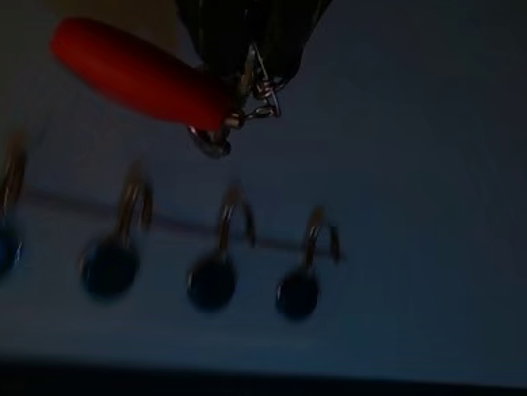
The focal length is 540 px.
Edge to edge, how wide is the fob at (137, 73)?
1.5 cm.
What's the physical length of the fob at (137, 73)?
4.3 cm.
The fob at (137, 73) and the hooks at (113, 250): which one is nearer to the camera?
The fob.
